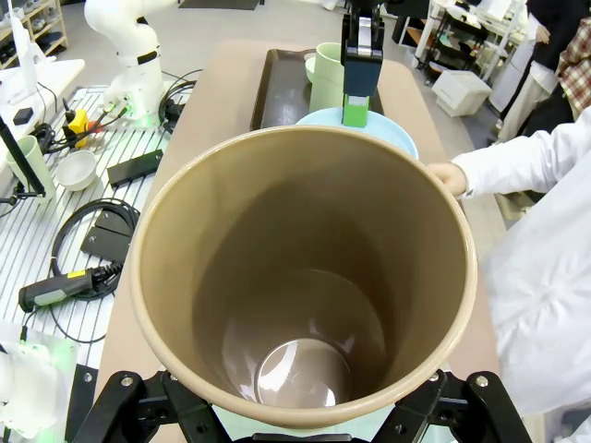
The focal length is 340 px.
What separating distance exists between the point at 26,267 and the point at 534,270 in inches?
38.34

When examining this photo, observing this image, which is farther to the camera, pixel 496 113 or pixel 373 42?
pixel 496 113

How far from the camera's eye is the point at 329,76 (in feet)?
1.887

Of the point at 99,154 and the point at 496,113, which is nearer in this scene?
the point at 99,154

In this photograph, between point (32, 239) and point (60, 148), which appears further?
point (60, 148)

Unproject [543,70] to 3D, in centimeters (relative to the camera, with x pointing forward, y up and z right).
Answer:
(146.2, 95.0, 145.4)

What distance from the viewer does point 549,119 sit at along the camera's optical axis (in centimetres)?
144.8

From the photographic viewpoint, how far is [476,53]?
238.6 cm

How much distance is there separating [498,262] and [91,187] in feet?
2.905

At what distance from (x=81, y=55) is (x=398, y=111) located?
301.2 cm

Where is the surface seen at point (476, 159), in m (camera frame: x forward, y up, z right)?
(0.493, 0.116, 0.290)

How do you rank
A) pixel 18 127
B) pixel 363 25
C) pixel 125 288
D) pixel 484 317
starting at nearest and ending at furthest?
pixel 363 25 → pixel 125 288 → pixel 484 317 → pixel 18 127

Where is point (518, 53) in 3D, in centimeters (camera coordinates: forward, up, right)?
(204.6, 142.7, 177.5)

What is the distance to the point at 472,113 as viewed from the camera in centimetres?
245.4

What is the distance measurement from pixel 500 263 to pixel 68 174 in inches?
37.07

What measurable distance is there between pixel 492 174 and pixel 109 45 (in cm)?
327.8

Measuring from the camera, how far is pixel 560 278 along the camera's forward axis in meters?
0.378

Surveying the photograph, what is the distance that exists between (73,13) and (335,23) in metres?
3.363

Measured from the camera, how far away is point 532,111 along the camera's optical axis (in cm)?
179.4

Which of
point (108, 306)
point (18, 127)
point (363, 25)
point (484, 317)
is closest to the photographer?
point (363, 25)

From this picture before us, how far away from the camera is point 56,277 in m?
0.516

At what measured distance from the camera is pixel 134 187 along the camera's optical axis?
71.4 centimetres

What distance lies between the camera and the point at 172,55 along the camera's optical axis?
7.702ft
